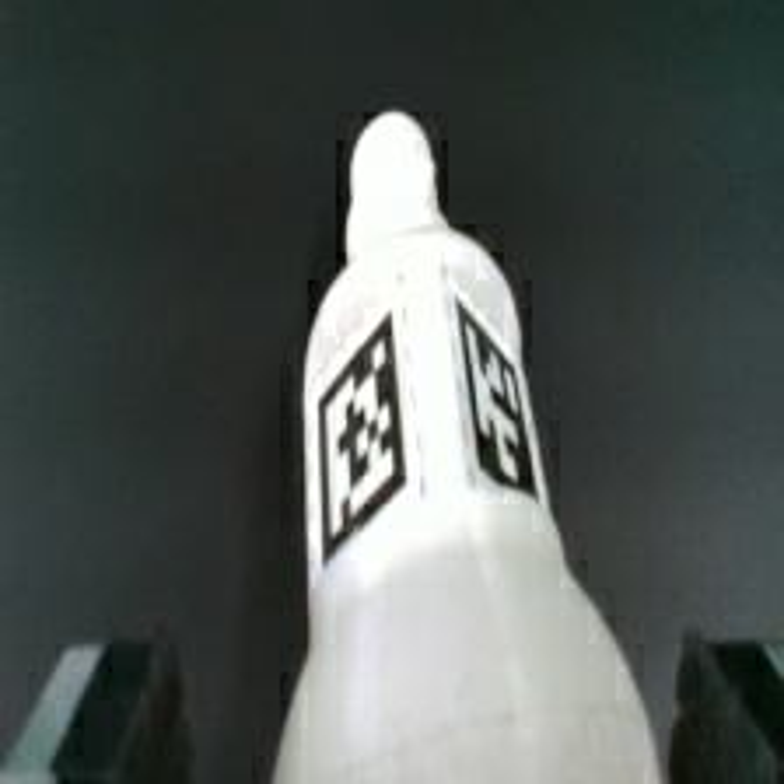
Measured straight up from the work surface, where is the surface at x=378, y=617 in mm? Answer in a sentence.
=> Measured up from the work surface, the surface at x=378, y=617 is at 50 mm.
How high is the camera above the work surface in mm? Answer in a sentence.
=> The lens's height over the work surface is 125 mm.
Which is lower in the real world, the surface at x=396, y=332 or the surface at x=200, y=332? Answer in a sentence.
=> Of the surface at x=396, y=332 and the surface at x=200, y=332, the surface at x=200, y=332 is lower.
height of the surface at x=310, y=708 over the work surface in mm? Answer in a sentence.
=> Relative to the work surface, the height of the surface at x=310, y=708 is 45 mm.
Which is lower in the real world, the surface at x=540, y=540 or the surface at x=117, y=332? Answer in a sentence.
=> Of the surface at x=540, y=540 and the surface at x=117, y=332, the surface at x=117, y=332 is lower.
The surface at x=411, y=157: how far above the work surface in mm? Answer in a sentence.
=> Measured up from the work surface, the surface at x=411, y=157 is at 29 mm.
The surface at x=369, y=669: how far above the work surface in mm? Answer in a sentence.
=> Measured up from the work surface, the surface at x=369, y=669 is at 52 mm.
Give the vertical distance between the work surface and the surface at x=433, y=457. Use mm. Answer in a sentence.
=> The surface at x=433, y=457 is 46 mm above the work surface.
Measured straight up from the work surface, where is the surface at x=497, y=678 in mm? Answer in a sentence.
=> The surface at x=497, y=678 is 57 mm above the work surface.
